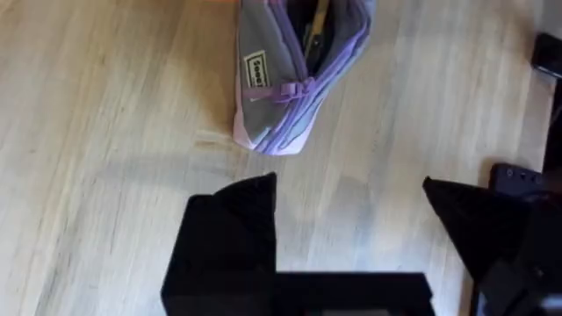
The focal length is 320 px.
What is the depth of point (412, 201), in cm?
35.8
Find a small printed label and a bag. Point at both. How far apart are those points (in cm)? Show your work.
Small printed label: at (256, 64), depth ≈ 27.1 cm
Bag: at (284, 88), depth ≈ 25.3 cm
Offset across the image ≈ 3.3 cm
Depth offset = 27.1 − 25.3 = 1.8 cm
Total distance = √(offset across the image² + depth offset²) = √(3.3² + 1.8²) = 3.8 cm
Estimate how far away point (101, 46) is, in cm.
30.3
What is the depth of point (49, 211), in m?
0.288
